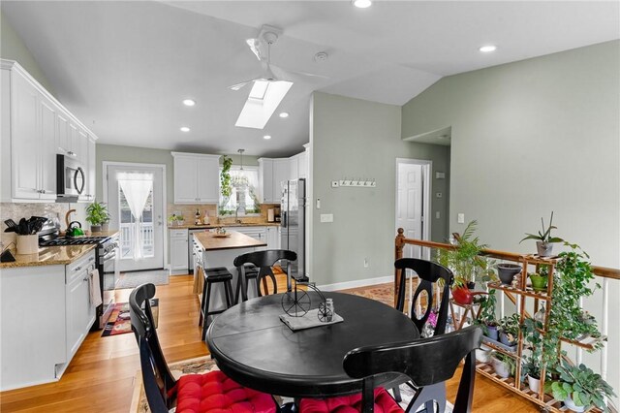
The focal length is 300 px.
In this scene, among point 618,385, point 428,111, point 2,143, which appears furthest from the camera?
point 428,111

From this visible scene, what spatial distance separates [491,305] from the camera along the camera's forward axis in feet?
8.40

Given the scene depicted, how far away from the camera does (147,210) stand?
237 inches

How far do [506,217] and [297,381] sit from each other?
3.66 meters

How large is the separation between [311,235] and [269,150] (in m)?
2.95

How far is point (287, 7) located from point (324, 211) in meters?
2.75

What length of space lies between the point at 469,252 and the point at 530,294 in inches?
19.6

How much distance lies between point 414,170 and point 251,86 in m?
3.35

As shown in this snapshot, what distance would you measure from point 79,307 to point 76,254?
1.76 ft

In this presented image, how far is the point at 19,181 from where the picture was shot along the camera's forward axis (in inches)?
92.7

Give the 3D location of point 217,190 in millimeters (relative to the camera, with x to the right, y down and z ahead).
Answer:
(-1945, -336, 6328)

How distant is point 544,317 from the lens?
2139 millimetres

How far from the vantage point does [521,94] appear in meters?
3.57

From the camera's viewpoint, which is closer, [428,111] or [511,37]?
[511,37]

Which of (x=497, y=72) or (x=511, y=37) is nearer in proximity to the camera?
(x=511, y=37)

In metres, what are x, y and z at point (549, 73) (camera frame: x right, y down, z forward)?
(2.65, -1.47, 3.33)

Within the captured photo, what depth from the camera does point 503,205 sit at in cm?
377

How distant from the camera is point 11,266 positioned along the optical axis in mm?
2240

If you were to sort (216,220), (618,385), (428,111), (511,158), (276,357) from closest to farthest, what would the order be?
(276,357)
(618,385)
(511,158)
(428,111)
(216,220)

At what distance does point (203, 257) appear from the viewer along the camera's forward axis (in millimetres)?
3582

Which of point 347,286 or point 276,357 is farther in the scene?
point 347,286

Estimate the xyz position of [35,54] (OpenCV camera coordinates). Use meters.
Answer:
(-2.85, -1.58, 3.13)

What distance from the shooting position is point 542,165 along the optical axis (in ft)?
11.2
